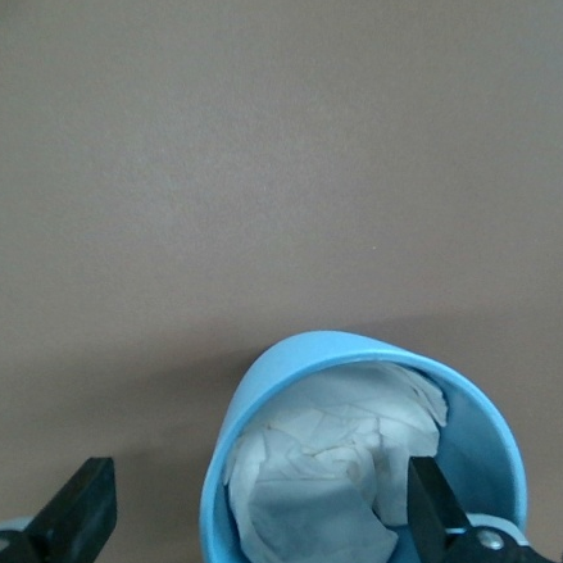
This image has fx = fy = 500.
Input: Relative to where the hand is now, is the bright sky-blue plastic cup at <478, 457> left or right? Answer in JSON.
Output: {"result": "right"}
